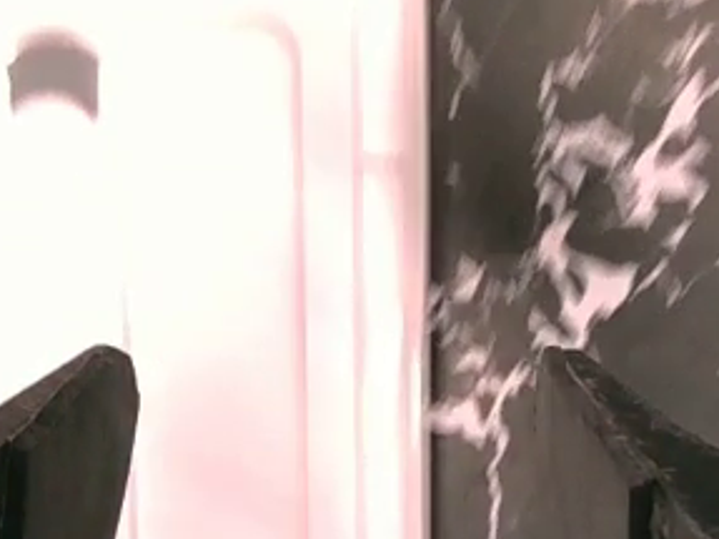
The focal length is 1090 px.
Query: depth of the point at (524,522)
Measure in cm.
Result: 30.0 centimeters.
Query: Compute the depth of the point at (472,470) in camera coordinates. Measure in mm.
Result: 302 millimeters.
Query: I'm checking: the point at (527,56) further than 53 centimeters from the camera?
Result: No.
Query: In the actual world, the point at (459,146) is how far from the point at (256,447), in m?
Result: 0.102 meters.
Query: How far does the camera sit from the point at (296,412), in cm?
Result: 30.5 centimeters.
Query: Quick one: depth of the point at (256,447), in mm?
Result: 309 millimeters.
